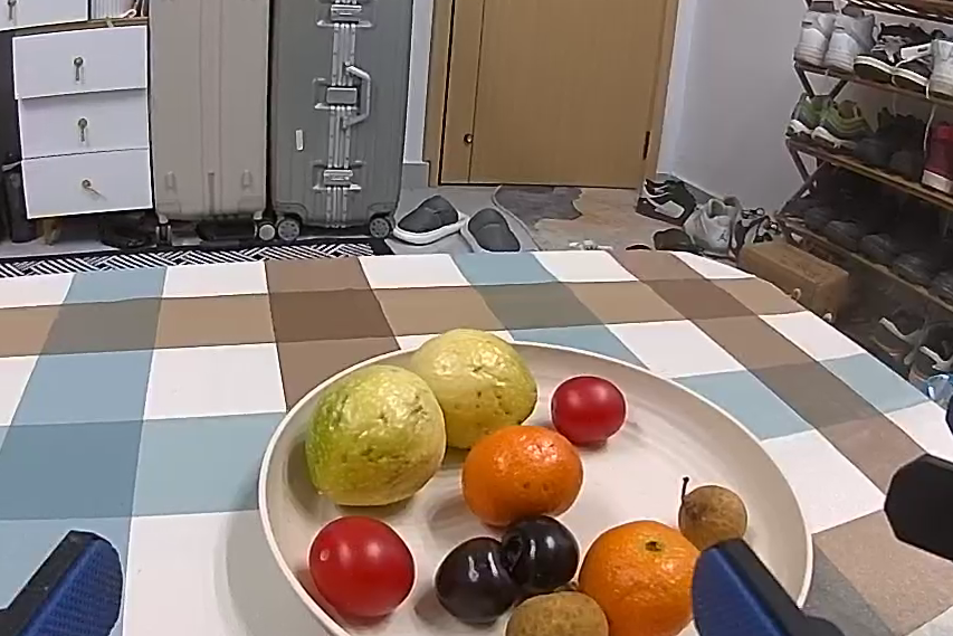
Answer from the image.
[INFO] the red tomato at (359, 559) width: 3.0 cm.
